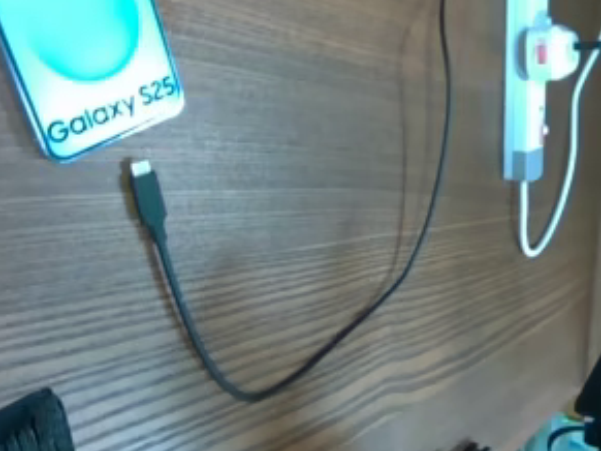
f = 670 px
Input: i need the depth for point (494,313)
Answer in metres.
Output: I'd say 0.647 m.
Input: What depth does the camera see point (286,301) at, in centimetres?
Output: Looks like 40.8 cm.
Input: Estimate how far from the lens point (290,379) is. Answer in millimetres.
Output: I'd say 418 mm.
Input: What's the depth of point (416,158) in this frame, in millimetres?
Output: Looks like 502 mm.
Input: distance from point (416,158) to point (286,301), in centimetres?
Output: About 16.5 cm.
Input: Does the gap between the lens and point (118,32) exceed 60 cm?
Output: No
